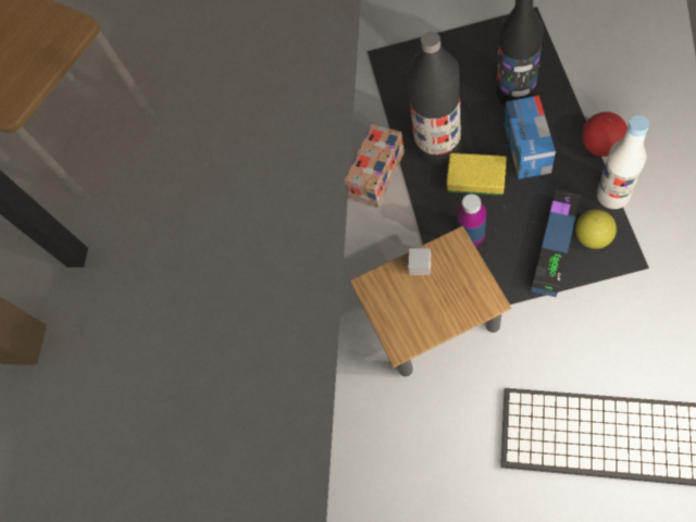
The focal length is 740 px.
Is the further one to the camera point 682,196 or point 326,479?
point 326,479

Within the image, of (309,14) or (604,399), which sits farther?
(309,14)

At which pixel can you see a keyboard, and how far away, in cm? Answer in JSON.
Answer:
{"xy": [618, 437], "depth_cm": 115.6}

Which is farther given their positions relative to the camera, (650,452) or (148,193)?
(148,193)

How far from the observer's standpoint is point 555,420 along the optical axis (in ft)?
3.888

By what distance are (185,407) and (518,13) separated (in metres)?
1.498

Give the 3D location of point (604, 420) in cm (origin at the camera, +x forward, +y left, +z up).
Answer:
(117.3, -41.4, -25.8)

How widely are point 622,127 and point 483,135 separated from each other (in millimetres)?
261

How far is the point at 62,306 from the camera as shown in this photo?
7.883 ft

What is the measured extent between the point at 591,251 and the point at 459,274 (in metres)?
0.271

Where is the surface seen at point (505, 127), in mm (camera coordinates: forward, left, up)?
(1431, -308, 261)

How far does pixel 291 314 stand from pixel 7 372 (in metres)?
0.904

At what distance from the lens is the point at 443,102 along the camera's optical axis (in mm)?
1242

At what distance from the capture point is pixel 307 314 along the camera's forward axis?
2263mm

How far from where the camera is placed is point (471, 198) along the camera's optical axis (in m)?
1.243

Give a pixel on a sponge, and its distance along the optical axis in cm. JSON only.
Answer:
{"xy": [476, 174], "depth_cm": 136.6}

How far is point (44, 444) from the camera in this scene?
7.298 feet

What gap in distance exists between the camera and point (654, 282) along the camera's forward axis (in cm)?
126.6

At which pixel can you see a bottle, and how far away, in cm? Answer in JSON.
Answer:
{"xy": [472, 218], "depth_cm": 125.5}

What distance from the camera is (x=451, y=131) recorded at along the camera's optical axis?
133.1 cm
